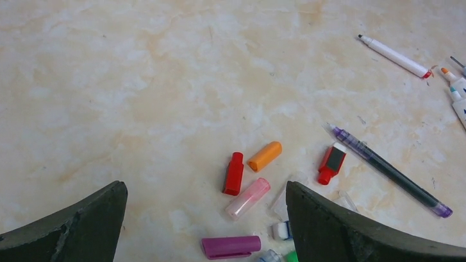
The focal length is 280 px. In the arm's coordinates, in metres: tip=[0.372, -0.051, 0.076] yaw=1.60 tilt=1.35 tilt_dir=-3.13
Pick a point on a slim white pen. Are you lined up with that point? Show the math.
Slim white pen: at (375, 45)
Spot straight below the gripper: (198, 219)
Error right in the picture ≈ 0.198 m
Error up in the picture ≈ 0.200 m
Picture right, in the arm's axes = (cos(yaw), sin(yaw)) = (cos(1.60), sin(1.60)) = (-0.029, 1.000)
Picture up, in the arm's axes = (-sin(yaw), cos(yaw)) = (-1.000, -0.029)
Move = error right * picture right + error up * picture up = 0.198 * (-0.029, 1.000) + 0.200 * (-1.000, -0.029) = (-0.206, 0.192) m
New position = tip + move = (0.372, -0.051) + (-0.206, 0.192) = (0.166, 0.141) m
Length of the move = sqrt((-0.206)^2 + 0.192^2) = 0.282 m
Lined up (within 0.02 m)? 0.282 >= 0.02, so no
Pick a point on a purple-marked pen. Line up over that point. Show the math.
Purple-marked pen: at (443, 211)
Spot straight below the gripper: (198, 219)
Error right in the picture ≈ 0.205 m
Error up in the picture ≈ 0.012 m
Picture right, in the arm's axes = (cos(yaw), sin(yaw)) = (cos(1.60), sin(1.60)) = (-0.029, 1.000)
Picture up, in the arm's axes = (-sin(yaw), cos(yaw)) = (-1.000, -0.029)
Move = error right * picture right + error up * picture up = 0.205 * (-0.029, 1.000) + 0.012 * (-1.000, -0.029) = (-0.018, 0.205) m
New position = tip + move = (0.372, -0.051) + (-0.018, 0.205) = (0.354, 0.154) m
Length of the move = sqrt((-0.018)^2 + 0.205^2) = 0.206 m
Lined up before moving (within 0.02 m)? 0.206 >= 0.02, so no
